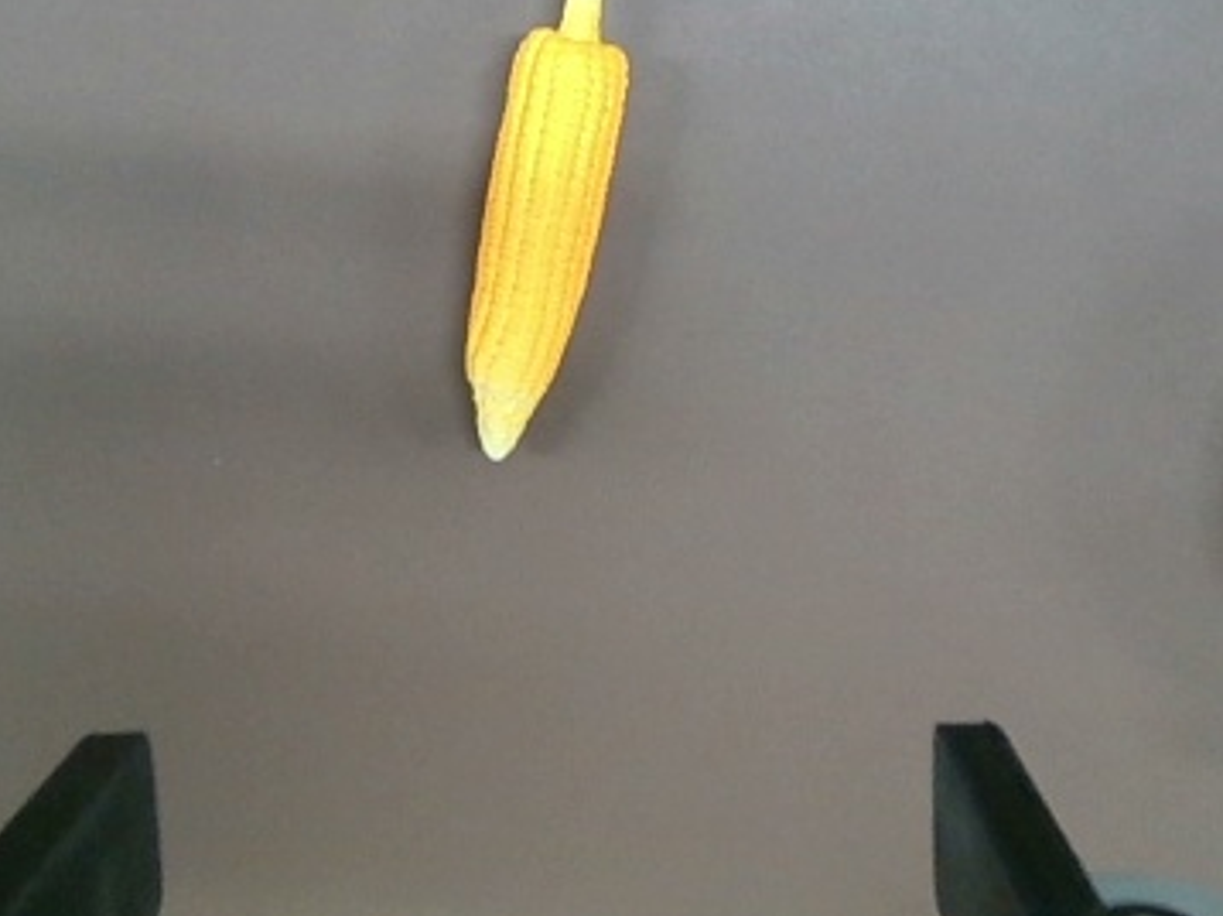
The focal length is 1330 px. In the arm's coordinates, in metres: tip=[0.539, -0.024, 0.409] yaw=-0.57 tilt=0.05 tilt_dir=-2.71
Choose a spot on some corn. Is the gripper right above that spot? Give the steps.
Corn: at (555, 145)
Where the gripper would land: (630, 246)
Gap right in the image ≈ -0.028 m
Gap up in the image ≈ 0.047 m
Image right, in the arm's axes = (cos(yaw), sin(yaw)) = (cos(-0.57), sin(-0.57)) = (0.842, -0.540)
Image up, in the arm's axes = (-sin(yaw), cos(yaw)) = (0.540, 0.842)
Move = gap right × image right + gap up × image up = -0.028 × (0.842, -0.540) + 0.047 × (0.540, 0.842) = (0.002, 0.055) m
Goal = tip + move = (0.539, -0.024) + (0.002, 0.055) = (0.541, 0.031) m
Length of the move = √(0.002² + 0.055²) = 0.055 m
Lined up (within 0.02 m)? 0.055 ≥ 0.02, so no
